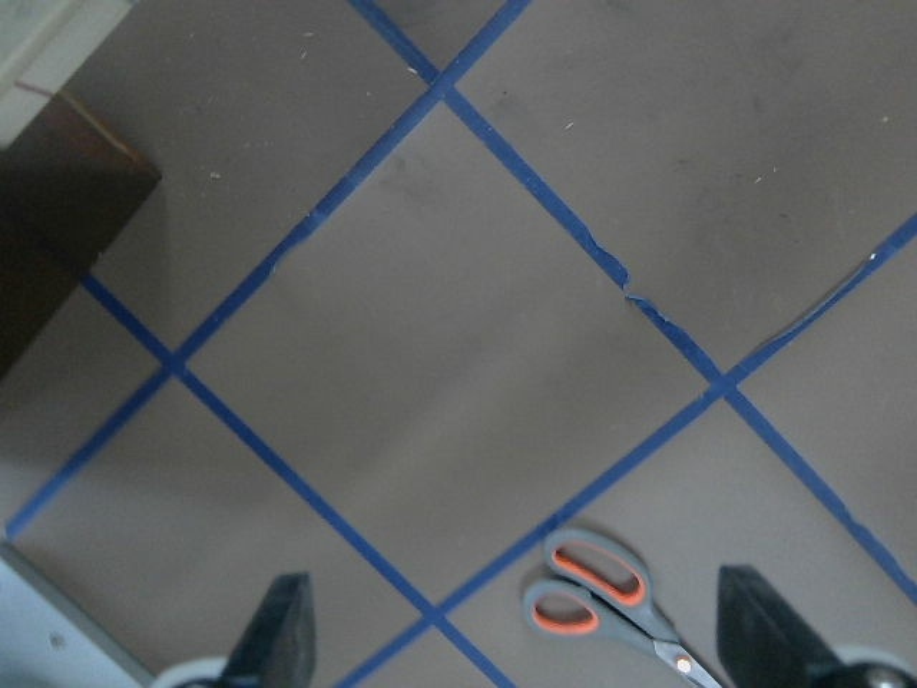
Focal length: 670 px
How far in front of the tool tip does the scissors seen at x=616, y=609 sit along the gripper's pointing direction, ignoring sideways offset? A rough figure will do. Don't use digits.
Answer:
two hundred fifty-six millimetres
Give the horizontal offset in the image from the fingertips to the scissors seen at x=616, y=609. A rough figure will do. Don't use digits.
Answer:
right by eighty-six millimetres
